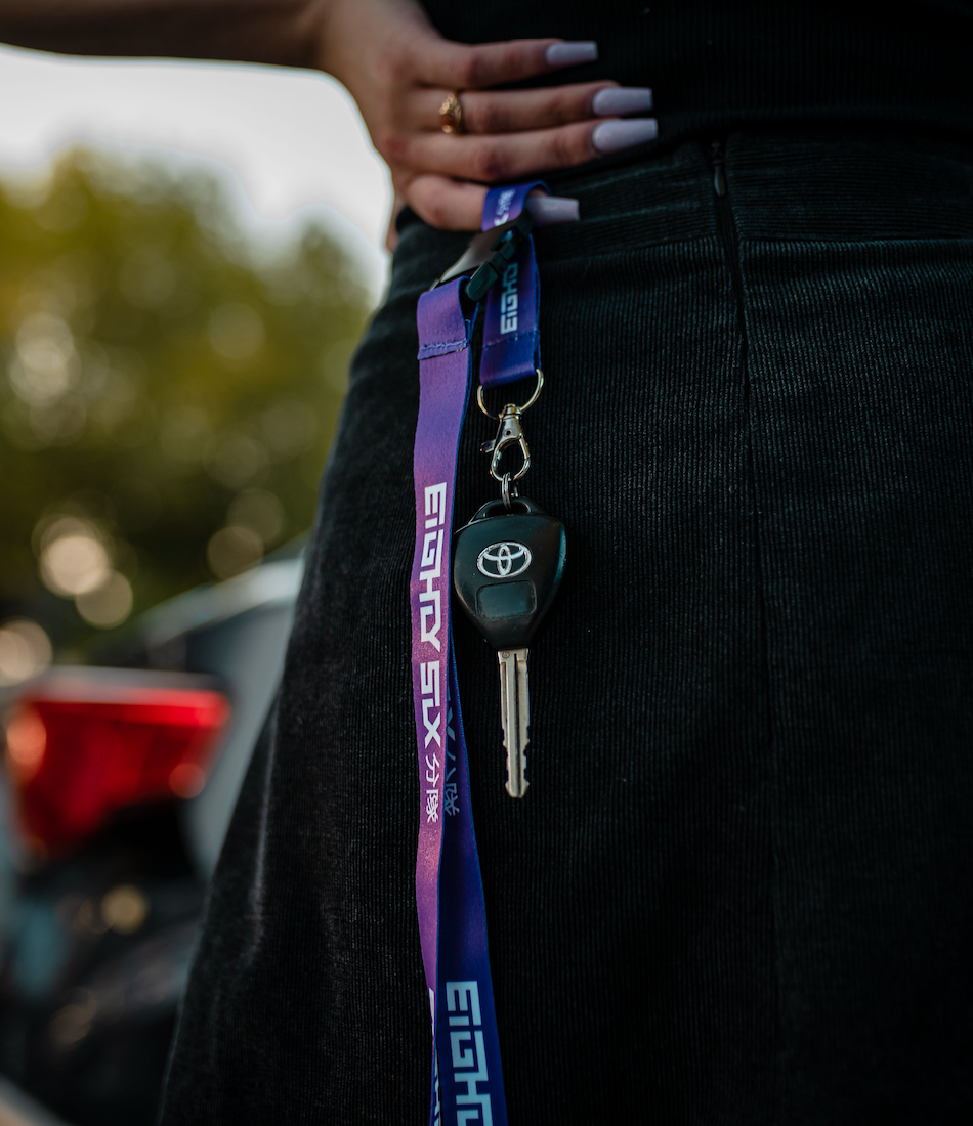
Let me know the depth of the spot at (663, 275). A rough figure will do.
42 centimetres
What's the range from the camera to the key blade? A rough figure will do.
39 centimetres
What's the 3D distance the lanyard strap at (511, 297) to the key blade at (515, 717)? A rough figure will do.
14 centimetres
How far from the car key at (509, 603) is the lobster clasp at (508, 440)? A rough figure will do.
5 centimetres
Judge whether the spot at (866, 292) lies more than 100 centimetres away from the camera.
no
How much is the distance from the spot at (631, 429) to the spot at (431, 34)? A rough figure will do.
18 centimetres
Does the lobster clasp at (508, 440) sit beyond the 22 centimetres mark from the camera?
yes
